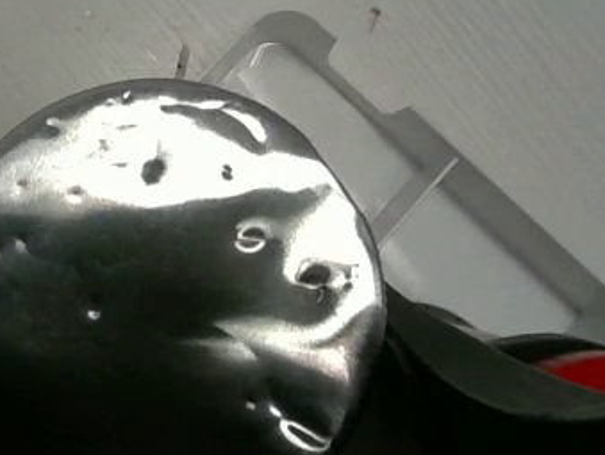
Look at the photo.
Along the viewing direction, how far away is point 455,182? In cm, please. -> 26.6 centimeters
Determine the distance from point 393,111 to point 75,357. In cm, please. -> 19.8 centimeters
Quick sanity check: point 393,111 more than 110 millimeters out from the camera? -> Yes
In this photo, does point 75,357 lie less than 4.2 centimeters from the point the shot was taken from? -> No
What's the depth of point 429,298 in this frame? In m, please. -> 0.267 meters
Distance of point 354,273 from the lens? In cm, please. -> 9.1 centimeters
